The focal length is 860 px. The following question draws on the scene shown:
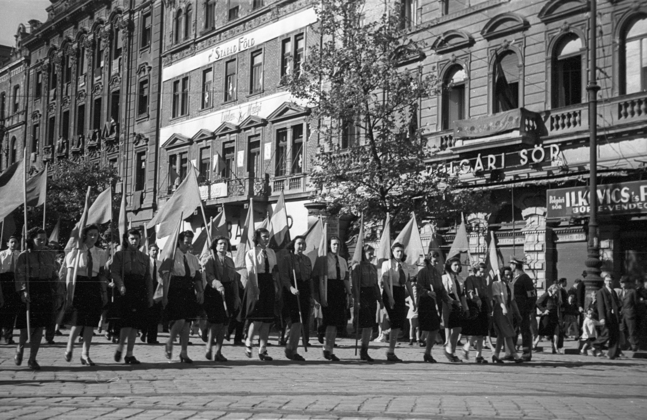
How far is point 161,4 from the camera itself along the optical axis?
139ft

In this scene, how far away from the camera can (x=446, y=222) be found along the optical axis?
2516cm

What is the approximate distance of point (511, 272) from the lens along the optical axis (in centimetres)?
1536

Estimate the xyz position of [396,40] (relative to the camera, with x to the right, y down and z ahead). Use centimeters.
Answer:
(194, -446, 2259)

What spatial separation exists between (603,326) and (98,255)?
963 centimetres

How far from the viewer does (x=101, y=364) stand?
11.6 m

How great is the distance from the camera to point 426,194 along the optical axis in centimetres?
2233

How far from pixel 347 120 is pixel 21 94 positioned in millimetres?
33257

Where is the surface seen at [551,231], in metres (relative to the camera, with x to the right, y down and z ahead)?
(6.23, 0.58, 23.34)

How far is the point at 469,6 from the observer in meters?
26.2

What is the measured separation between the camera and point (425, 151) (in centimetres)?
2559

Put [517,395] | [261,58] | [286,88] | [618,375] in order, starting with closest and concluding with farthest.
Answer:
[517,395] < [618,375] < [286,88] < [261,58]

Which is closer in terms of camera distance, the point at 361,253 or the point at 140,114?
the point at 361,253

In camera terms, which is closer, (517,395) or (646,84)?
(517,395)

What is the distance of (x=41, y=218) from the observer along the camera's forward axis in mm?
37219

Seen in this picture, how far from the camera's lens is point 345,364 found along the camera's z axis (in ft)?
41.5

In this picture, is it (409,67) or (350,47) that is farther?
(409,67)

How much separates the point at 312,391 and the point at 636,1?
15.8 m

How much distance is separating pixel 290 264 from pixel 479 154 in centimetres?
1325

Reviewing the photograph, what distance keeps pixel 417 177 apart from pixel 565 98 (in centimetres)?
474

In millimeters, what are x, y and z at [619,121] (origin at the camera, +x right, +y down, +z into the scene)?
(7383, -2197, 21328)

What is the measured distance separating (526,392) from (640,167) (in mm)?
12960

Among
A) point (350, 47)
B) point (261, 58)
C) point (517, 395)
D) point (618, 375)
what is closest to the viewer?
point (517, 395)
